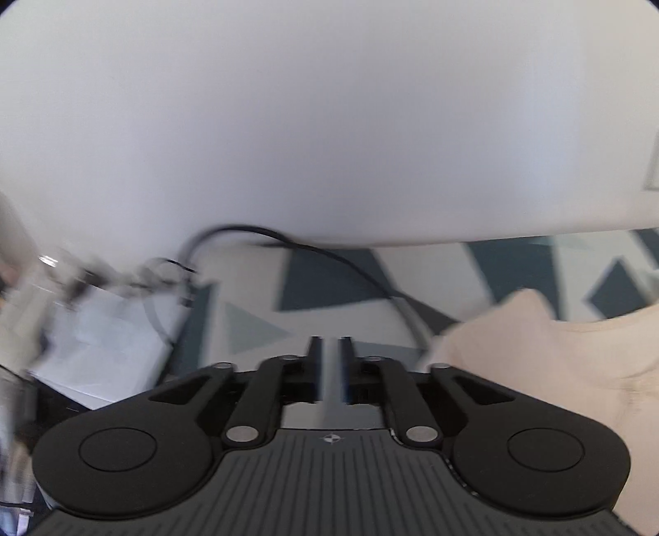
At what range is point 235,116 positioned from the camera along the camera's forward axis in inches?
8.85

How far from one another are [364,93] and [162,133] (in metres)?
0.18

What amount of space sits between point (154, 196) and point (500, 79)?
1.132 feet

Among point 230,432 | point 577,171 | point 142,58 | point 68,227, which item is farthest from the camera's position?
point 68,227

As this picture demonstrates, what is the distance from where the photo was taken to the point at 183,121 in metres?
0.23

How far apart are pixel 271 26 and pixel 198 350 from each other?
0.879 ft

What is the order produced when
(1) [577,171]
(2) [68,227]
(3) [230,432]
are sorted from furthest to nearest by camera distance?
(2) [68,227], (1) [577,171], (3) [230,432]

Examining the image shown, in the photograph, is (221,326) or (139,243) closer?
(221,326)

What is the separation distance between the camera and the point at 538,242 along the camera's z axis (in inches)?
10.76

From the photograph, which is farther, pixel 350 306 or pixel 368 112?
pixel 350 306

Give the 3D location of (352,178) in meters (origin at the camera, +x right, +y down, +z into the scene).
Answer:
(0.019, -0.083, 0.263)

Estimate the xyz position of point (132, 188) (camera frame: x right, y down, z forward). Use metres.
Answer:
(-0.211, -0.090, 0.270)

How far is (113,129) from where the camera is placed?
22.3 cm

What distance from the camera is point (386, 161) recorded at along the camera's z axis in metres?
0.25

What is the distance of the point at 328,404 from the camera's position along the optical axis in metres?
0.20

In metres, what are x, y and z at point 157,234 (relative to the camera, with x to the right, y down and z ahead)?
(-0.199, -0.043, 0.310)

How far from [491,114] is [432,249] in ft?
0.46

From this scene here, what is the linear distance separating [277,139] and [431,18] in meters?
0.16

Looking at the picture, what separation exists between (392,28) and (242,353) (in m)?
0.28

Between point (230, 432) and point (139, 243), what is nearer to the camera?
point (230, 432)

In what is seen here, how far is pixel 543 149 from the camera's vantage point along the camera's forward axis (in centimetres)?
22.2

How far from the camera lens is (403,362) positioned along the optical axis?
21.3 centimetres

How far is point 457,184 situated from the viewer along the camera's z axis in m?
0.26
